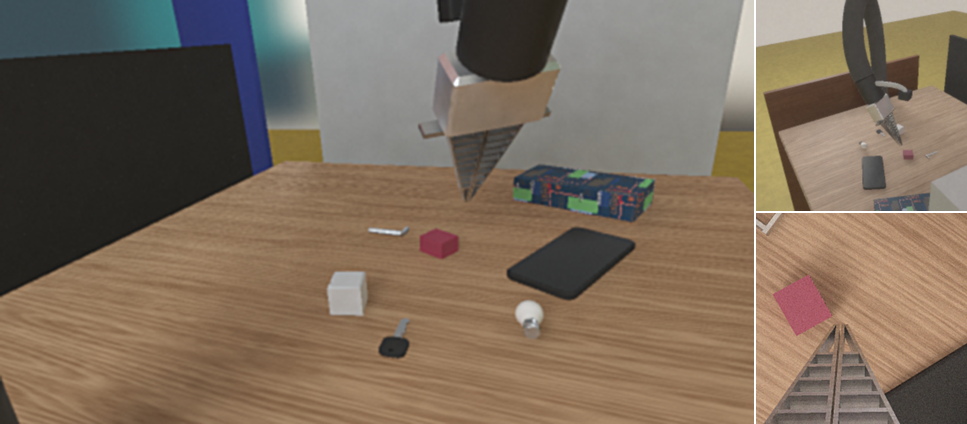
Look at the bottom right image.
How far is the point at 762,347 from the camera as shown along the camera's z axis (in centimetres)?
22.7

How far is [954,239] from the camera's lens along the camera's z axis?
235 mm

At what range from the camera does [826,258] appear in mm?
229

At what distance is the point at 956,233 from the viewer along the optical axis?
0.772 feet

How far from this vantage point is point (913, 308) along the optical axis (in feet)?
0.768

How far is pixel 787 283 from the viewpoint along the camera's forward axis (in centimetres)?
22.7

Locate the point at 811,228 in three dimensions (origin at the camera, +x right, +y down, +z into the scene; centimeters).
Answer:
(-3.7, -6.7, 22.8)

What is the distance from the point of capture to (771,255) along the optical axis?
22.6cm

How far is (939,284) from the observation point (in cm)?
23.5

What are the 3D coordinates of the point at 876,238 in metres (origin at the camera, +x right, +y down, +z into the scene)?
(0.011, -0.060, 0.231)

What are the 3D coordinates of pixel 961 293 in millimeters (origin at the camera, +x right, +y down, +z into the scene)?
(77, -19, 236)

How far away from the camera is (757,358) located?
22.7 cm
